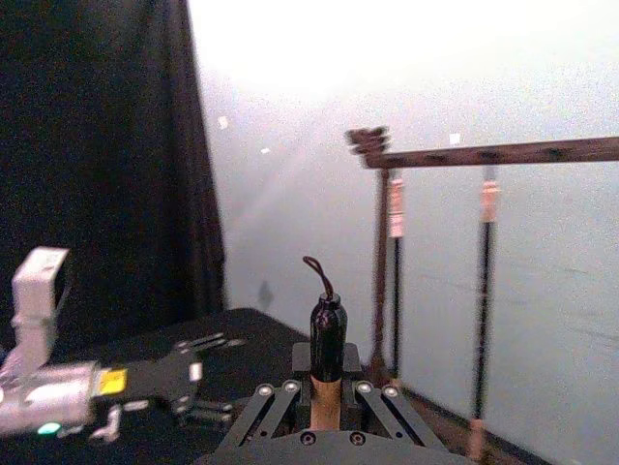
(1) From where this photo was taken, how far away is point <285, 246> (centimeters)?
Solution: 78.9 cm
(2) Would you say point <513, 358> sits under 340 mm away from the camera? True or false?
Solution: false
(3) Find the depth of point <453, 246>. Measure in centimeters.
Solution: 48.0 cm
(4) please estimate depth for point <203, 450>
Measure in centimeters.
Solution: 45.8 cm
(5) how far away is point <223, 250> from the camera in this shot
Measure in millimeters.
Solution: 1022 mm
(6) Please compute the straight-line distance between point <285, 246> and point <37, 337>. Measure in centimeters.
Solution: 51.9 cm
